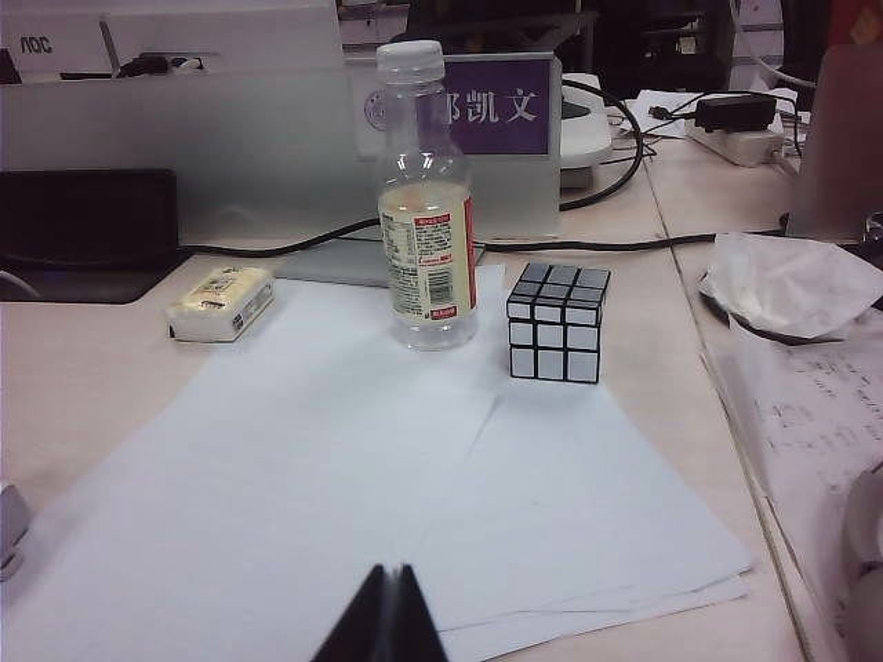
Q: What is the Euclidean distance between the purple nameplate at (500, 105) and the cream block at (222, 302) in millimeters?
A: 290 millimetres
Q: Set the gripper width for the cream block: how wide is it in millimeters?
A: 71 millimetres
